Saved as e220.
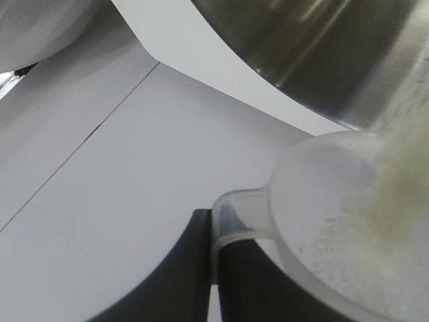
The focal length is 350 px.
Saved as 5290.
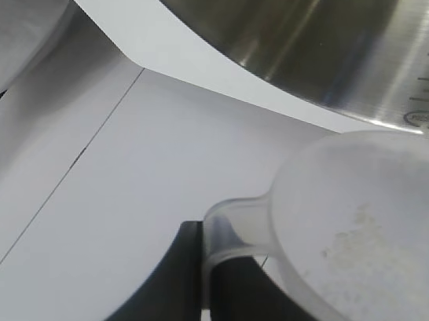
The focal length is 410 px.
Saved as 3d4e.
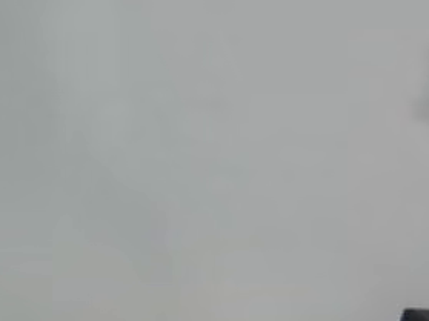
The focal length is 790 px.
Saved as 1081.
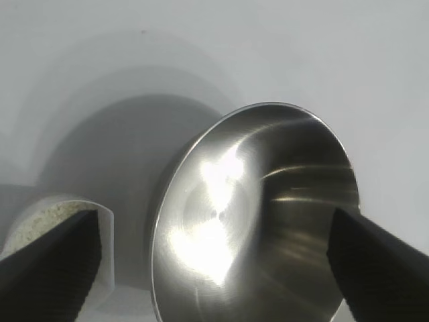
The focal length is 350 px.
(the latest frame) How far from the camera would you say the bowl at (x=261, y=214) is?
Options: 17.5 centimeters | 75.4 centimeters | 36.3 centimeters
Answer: 36.3 centimeters
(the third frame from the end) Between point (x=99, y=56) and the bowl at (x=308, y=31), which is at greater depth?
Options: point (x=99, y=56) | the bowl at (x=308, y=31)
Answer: point (x=99, y=56)
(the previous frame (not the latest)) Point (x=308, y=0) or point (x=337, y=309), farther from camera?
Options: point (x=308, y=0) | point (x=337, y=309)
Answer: point (x=308, y=0)
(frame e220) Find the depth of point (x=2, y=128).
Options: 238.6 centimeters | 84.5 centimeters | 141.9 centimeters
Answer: 84.5 centimeters
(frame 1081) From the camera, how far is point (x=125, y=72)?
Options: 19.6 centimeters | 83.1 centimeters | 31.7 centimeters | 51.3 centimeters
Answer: 31.7 centimeters
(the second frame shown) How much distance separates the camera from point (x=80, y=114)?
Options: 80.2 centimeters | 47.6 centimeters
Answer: 80.2 centimeters
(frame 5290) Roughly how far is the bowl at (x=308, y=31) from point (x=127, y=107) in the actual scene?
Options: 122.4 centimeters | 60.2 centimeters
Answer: 60.2 centimeters
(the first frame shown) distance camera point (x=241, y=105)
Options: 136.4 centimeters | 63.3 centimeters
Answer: 63.3 centimeters
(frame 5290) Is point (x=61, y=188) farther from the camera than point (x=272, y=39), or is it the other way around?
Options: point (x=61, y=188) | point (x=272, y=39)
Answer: point (x=61, y=188)
